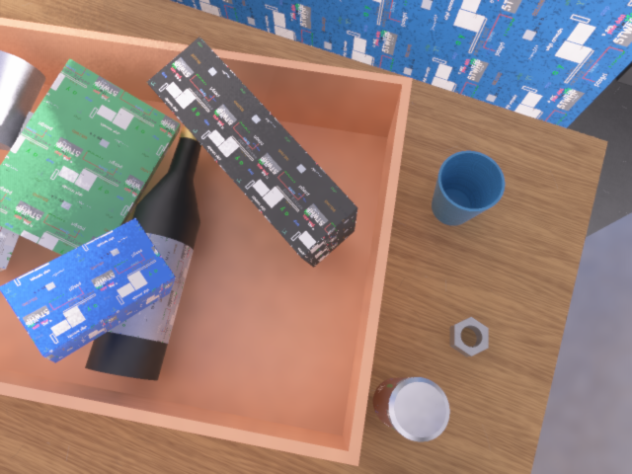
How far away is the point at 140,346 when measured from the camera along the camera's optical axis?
18.72 inches

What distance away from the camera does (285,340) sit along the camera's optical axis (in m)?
0.543

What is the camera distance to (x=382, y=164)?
61.0 centimetres

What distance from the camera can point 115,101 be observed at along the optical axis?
20.44 inches

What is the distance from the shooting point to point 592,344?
0.741m

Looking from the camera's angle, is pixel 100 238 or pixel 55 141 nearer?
pixel 100 238

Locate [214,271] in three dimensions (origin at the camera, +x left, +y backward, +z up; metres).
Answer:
(0.126, -0.569, -0.042)

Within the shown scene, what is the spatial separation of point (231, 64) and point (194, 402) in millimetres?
391

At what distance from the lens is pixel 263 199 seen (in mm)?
400

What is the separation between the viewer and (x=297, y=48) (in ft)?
2.200

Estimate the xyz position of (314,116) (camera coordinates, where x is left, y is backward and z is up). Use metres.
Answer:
(0.002, -0.604, 0.159)

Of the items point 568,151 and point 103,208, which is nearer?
point 103,208

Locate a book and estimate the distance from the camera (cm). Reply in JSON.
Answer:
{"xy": [81, 161], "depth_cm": 50.9}

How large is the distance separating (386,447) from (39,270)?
0.395 m

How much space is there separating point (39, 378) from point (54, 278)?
0.181 meters

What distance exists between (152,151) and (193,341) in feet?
0.745

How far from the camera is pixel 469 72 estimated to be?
0.812 m

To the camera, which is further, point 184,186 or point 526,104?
point 526,104

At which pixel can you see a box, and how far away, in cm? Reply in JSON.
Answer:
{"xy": [89, 290], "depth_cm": 40.5}
